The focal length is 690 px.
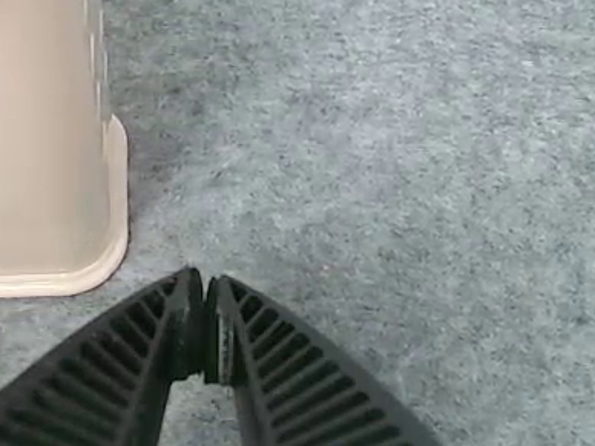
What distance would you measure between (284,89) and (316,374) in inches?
5.68

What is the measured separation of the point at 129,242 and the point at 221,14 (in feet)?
0.32

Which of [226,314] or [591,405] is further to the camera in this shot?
[591,405]

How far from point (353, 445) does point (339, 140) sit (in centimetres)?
14.4

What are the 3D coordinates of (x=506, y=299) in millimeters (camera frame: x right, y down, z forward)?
(58, 21, 204)

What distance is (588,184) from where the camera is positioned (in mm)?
224

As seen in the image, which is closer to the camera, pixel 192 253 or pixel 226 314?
pixel 226 314

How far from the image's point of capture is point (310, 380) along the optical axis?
0.10 metres

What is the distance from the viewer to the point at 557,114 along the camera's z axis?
237 millimetres

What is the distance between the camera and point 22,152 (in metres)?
0.14

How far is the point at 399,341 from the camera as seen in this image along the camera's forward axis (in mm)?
195

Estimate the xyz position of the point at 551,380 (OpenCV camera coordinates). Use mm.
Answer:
(66, 41, 194)

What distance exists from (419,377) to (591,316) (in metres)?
0.05

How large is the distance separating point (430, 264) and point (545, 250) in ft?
0.11

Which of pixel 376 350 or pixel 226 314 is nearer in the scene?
pixel 226 314

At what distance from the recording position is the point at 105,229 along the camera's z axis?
0.606 ft

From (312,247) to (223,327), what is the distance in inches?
3.43

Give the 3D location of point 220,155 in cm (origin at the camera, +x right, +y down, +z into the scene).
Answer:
(-2.5, -2.1, 21.9)

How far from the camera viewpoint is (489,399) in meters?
0.19

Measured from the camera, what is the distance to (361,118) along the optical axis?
230 mm

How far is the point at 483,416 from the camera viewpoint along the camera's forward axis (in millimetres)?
188
